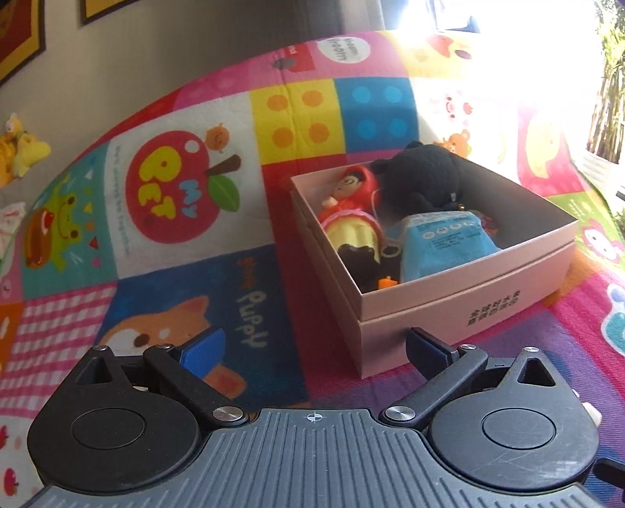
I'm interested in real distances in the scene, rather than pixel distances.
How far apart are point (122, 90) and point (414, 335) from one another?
4.154 ft

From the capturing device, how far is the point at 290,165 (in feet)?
1.042

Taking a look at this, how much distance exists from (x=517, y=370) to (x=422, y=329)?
7.0cm

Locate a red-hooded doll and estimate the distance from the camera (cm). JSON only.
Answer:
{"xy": [352, 207], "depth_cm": 25.4}

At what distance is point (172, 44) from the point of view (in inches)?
31.41

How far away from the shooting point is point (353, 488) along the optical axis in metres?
0.039

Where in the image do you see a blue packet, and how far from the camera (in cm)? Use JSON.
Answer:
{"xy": [445, 238], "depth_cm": 18.2}

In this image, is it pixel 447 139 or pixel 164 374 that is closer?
pixel 164 374

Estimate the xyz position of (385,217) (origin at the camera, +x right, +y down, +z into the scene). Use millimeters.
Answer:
(65, -37, 257)

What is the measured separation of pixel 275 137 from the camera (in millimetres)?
305

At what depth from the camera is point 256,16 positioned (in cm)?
82.0

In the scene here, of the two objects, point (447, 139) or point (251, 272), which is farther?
point (447, 139)

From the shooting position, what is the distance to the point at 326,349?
19.4cm

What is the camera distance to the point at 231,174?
30.8 centimetres

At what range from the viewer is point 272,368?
0.187 meters

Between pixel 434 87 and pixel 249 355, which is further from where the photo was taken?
pixel 434 87

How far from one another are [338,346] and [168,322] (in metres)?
0.152

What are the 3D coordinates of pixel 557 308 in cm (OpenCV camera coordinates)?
(20.3, 4.1, 17.7)

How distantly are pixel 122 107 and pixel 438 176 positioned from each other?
1183 mm

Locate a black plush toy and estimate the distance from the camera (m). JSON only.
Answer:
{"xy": [426, 180], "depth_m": 0.246}
